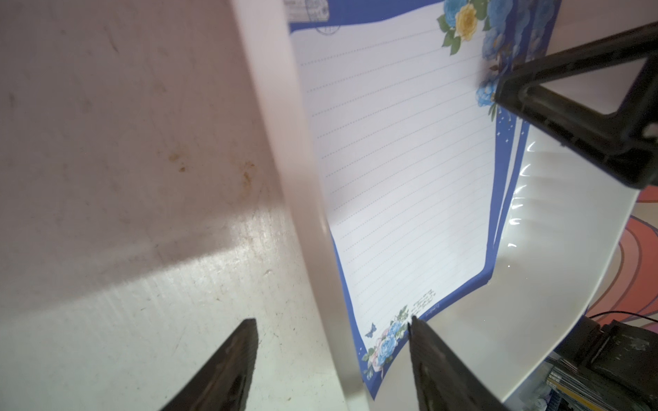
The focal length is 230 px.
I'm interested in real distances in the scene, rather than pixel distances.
point (275, 236)–point (444, 34) distance: 5 inches
point (126, 73) camera range: 3 inches
point (185, 76) depth value: 4 inches
more remote of point (89, 154) and point (112, 313): point (112, 313)
point (275, 236) camera range: 5 inches
camera depth of point (224, 138): 4 inches
